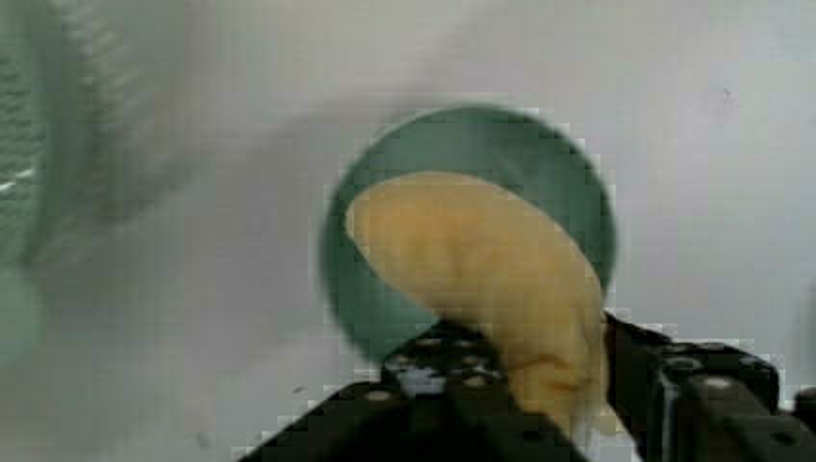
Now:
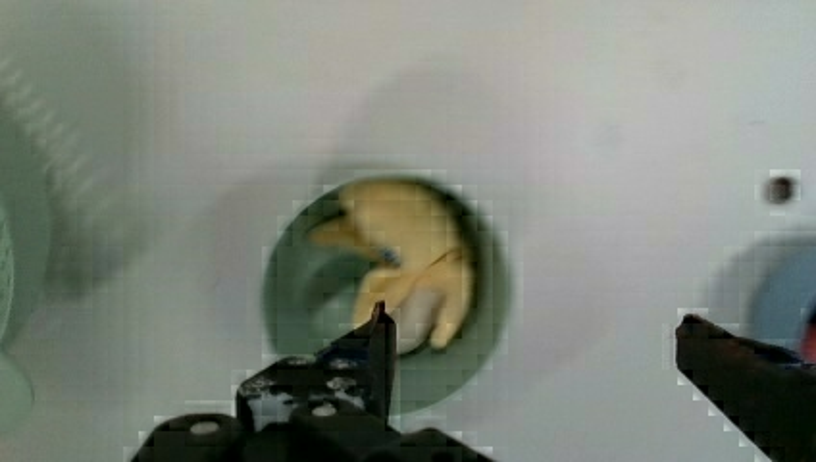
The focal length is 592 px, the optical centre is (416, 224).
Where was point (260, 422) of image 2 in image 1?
on the gripper
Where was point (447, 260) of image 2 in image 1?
moved
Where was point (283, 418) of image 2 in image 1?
on the gripper
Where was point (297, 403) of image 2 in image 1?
on the gripper
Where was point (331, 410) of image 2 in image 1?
on the gripper
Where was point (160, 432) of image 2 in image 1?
on the gripper
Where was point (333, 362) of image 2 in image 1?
on the gripper
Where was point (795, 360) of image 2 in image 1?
on the gripper
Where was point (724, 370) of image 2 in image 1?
on the gripper
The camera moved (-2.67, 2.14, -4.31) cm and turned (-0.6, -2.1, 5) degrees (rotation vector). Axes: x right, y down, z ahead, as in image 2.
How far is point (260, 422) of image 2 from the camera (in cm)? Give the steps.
In image 1: it moves with the camera, so can't triangulate
Depth ≈ 10.4 cm
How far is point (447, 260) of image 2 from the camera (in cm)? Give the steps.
In image 1: it moved, so can't triangulate
Depth ≈ 33.4 cm
